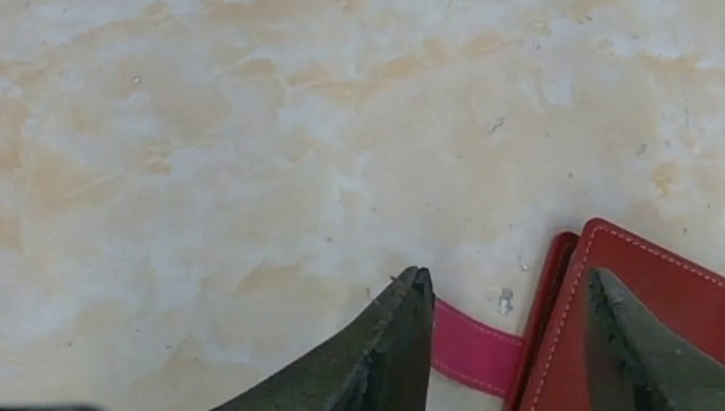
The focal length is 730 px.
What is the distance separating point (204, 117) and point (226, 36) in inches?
1.16

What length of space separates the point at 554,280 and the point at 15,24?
18.9 cm

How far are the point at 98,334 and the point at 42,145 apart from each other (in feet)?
0.19

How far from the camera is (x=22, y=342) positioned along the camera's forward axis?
22.2 cm

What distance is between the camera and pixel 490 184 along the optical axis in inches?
10.18

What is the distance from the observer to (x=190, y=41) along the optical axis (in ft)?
0.82

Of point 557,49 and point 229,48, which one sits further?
point 557,49

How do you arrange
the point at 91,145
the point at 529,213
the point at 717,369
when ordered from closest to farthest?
1. the point at 717,369
2. the point at 91,145
3. the point at 529,213

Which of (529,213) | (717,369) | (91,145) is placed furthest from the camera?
(529,213)

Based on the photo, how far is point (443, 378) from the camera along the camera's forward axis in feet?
0.79

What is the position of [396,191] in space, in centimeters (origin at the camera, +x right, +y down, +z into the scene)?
(1.2, -0.5, 25.2)

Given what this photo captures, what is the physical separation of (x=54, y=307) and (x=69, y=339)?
10 millimetres

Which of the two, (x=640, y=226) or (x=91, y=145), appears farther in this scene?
(x=640, y=226)

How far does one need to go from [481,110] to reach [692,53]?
10.4cm

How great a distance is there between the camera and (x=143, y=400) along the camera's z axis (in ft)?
0.73

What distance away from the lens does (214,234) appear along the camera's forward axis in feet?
0.78

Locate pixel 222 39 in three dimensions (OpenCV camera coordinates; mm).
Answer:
(-45, -55, 253)

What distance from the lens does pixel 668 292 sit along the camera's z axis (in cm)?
24.0

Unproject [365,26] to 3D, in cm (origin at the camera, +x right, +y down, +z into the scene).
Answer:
(0.2, -6.4, 26.4)

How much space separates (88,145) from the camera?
0.24m

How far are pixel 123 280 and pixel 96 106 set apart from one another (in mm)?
54

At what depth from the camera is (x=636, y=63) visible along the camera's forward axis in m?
0.28

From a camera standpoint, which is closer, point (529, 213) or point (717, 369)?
point (717, 369)
